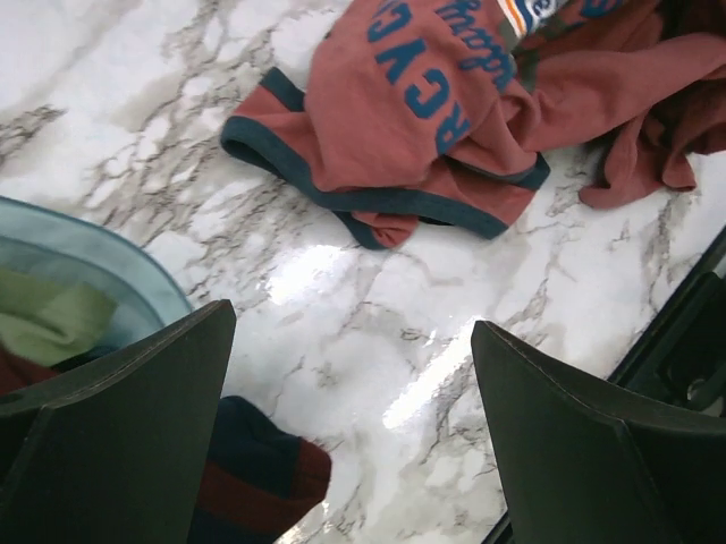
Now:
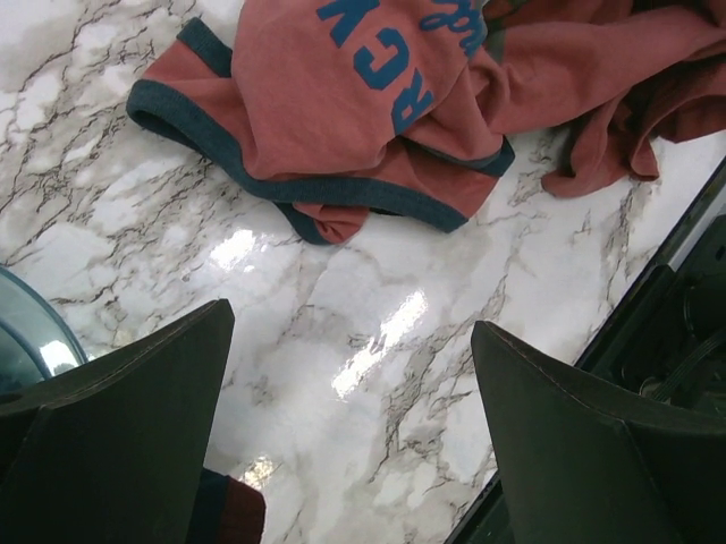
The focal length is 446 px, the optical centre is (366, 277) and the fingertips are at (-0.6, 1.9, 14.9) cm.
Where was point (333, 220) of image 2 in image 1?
[386, 227]
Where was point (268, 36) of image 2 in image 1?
[335, 78]
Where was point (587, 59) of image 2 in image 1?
[612, 82]
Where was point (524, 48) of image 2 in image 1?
[555, 75]
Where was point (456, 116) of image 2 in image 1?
[492, 138]
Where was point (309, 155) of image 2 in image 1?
[366, 172]
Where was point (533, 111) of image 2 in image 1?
[564, 130]
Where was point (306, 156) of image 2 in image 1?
[364, 173]
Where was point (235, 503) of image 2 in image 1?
[308, 456]
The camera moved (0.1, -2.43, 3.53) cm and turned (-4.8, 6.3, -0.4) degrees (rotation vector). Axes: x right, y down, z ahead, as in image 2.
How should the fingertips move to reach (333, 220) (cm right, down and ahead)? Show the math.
Same point in image 1: (386, 227)
Lens distortion: small
Without the rotation = (386, 227) rotated by (4.8, -6.3, 0.4) degrees = (337, 189)
Shift in y = 189 − 220 = -31 px
Pixels from centre = 189 − 277 = -88 px
Depth = (focal length × move down − pixels from centre × move ahead) ÷ shift = (446 × (-2.43) − (-88) × 3.53) ÷ (-31) = (-1083.78 − (-310.64)) ÷ (-31) = -773.14 ÷ (-31) = 24.9 cm
Right of the camera = (x − centre x) × depth ÷ focal length = (333 − 366) × 24.9 ÷ 446 = -1.8 cm
Down from the camera = (y − centre y) × depth ÷ focal length = (220 − 277) × 24.9 ÷ 446 = -3.2 cm
Offset = (right, down, depth) − fingertips = (-1.8, -3.2, 24.9) − (-0.6, 1.9, 14.9) = (-1.2, -5.1, 10.0) cm
Would closing now pinch that exact spot? no
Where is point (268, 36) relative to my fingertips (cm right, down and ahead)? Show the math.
Same point in image 1: (335, 78)
Lens distortion: small, but there's too little parallax to triangulate reliably
Estimated depth ≈ 19.9 cm
Right of the camera = (x − centre x) × depth ÷ focal length = (268 − 366) × 19.9 ÷ 446 = -4.4 cm
Down from the camera = (y − centre y) × depth ÷ focal length = (36 − 277) × 19.9 ÷ 446 = -10.8 cm
Offset = (right, down, depth) − fingertips = (-4.4, -10.8, 19.9) − (-0.6, 1.9, 14.9) = (-3.8, -12.7, 5.0) cm
Would closing now pinch that exact spot? no
